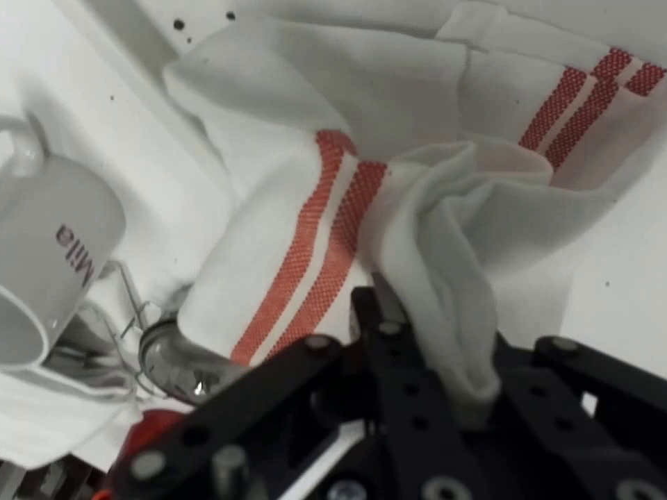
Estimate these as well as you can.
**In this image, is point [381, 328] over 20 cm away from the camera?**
No.

